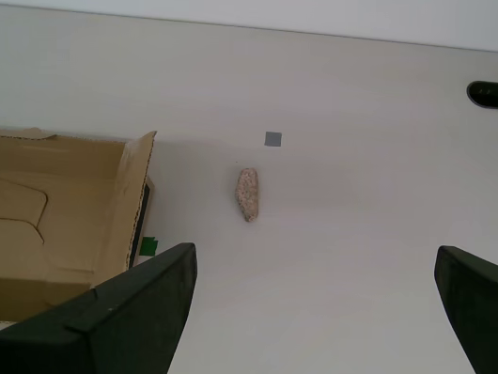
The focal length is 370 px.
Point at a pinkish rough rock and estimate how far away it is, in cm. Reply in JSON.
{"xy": [246, 191], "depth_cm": 48.3}
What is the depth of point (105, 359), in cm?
6.2
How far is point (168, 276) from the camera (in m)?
0.09
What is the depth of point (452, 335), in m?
0.46
